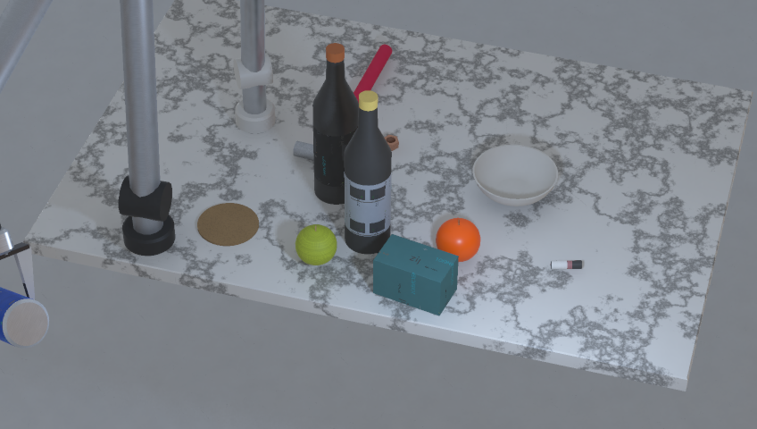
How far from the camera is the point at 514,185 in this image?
3.262 metres

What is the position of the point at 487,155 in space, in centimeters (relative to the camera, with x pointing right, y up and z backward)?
(18.8, 10.0, -327.2)

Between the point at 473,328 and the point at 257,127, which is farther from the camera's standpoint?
the point at 257,127

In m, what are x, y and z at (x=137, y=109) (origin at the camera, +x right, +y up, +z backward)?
(-0.375, 0.164, -2.969)

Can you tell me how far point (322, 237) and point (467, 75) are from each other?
0.567 meters

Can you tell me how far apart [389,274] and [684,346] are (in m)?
0.476

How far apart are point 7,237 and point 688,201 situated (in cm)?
124.8

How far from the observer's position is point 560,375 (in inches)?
166.24

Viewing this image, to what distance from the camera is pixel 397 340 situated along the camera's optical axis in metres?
4.301

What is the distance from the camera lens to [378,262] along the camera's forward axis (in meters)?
3.018

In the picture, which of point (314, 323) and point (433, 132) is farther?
point (314, 323)

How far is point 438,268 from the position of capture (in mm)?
3005

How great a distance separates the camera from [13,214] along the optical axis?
15.112 feet

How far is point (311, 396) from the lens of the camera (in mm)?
4172

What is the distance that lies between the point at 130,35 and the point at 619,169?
914mm

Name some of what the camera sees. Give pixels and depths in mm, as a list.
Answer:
- bottle (367,181): 3032 mm
- bowl (515,174): 3282 mm

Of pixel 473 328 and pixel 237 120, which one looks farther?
pixel 237 120

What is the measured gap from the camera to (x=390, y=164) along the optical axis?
304.2cm
